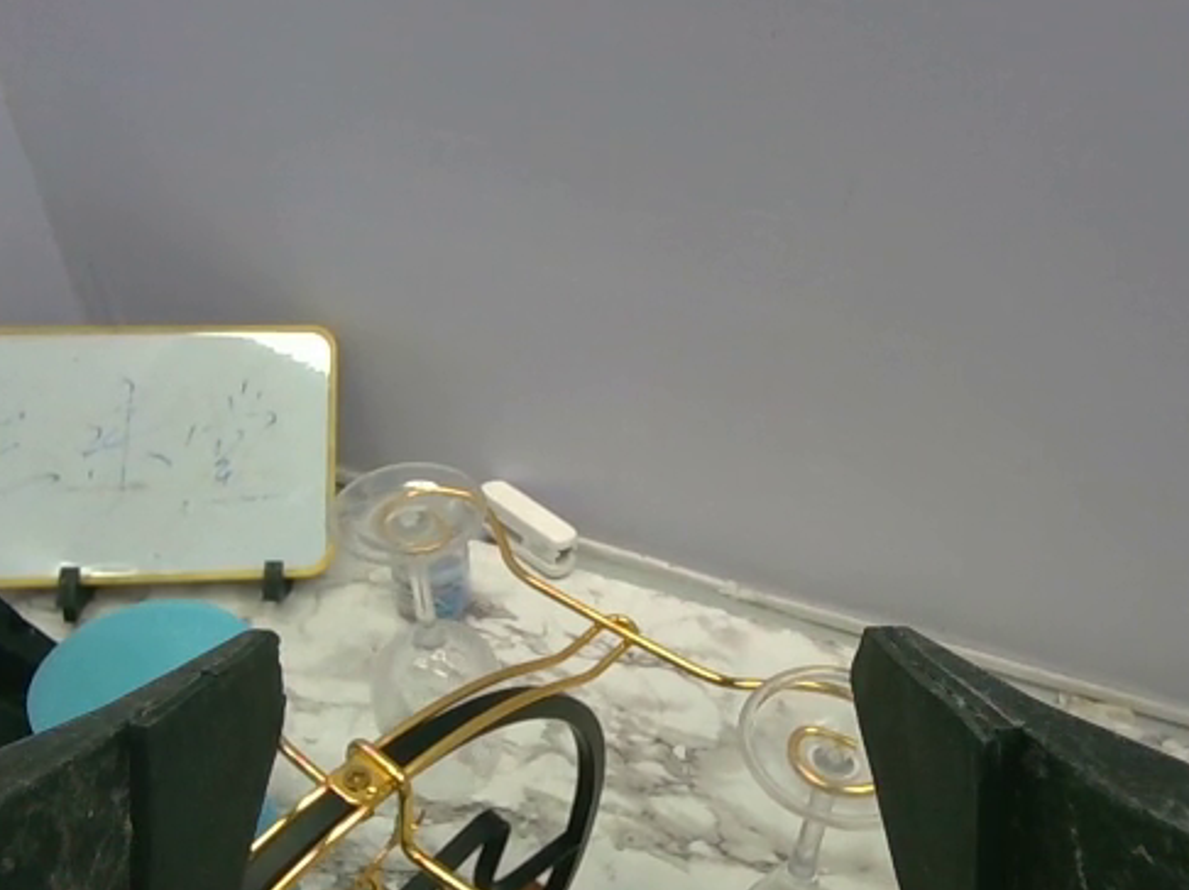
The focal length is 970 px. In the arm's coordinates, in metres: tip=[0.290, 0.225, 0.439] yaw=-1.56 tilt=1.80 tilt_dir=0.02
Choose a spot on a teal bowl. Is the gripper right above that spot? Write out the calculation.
Teal bowl: at (128, 649)
Going straight down, the gripper lands: below the image
Offset right in the image ≈ -0.154 m
Offset up in the image ≈ 0.136 m
Image right, in the arm's axes = (cos(yaw), sin(yaw)) = (cos(-1.56), sin(-1.56)) = (0.011, -1.000)
Image up, in the arm's axes = (-sin(yaw), cos(yaw)) = (1.000, 0.011)
Move = offset right × image right + offset up × image up = -0.154 × (0.011, -1.000) + 0.136 × (1.000, 0.011) = (0.134, 0.155) m
Target = tip + move = (0.290, 0.225) + (0.134, 0.155) = (0.424, 0.380) m
Distance to move = √(0.134² + 0.155²) = 0.205 m
Lined up (within 0.02 m)? 0.205 ≥ 0.02, so no
